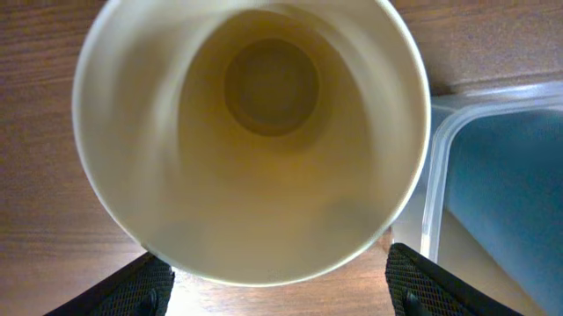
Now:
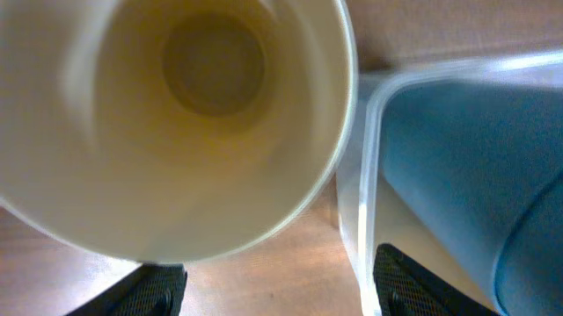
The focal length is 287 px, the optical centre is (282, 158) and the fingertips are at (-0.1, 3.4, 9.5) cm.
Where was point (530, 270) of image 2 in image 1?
out of view
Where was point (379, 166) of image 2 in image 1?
[445, 197]
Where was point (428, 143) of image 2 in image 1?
[503, 176]
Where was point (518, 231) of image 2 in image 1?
out of view
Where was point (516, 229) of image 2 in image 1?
out of view
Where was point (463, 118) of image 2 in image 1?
[543, 151]
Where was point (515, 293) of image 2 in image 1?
out of view
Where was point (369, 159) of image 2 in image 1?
[434, 191]
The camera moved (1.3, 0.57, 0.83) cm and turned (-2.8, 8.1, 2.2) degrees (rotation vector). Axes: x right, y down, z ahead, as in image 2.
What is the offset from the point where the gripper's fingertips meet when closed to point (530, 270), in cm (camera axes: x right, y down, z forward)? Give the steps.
In image 1: out of view, so can't triangulate
Depth by eye ≈ 8.2 cm
Right of the camera = (x - centre x) · depth / focal length = (530 - 282) · 8.2 / 287 = 7.1 cm
Down from the camera = (y - centre y) · depth / focal length = (270 - 158) · 8.2 / 287 = 3.2 cm
Offset = (right, down, depth) - fingertips = (7.1, 3.2, 8.2) - (-0.1, 3.4, 9.5) = (7.2, -0.2, -1.3) cm
Between the fingers? no
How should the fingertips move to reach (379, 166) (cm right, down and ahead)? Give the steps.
In image 1: (445, 197)
Lens distortion: small
With the camera's turn undone = (445, 197) rotated by (2.8, -8.1, -2.2) degrees = (395, 176)
Parallax in x = 395 - 379 = 16 px
Pixels from centre = 395 - 282 = 113 px
Depth = (focal length · move right - pixels from centre · move ahead) / parallax = (287 · 1.3 - 113 · 0.83) / 16 = (373.1 - 93.79) / 16 = 279.31 / 16 = 17.5 cm
Right of the camera = (x - centre x) · depth / focal length = (379 - 282) · 17.5 / 287 = 5.9 cm
Down from the camera = (y - centre y) · depth / focal length = (166 - 158) · 17.5 / 287 = 0.5 cm
Offset = (right, down, depth) - fingertips = (5.9, 0.5, 17.5) - (-0.1, 3.4, 9.5) = (6.0, -2.9, 8.0) cm
Between the fingers? no
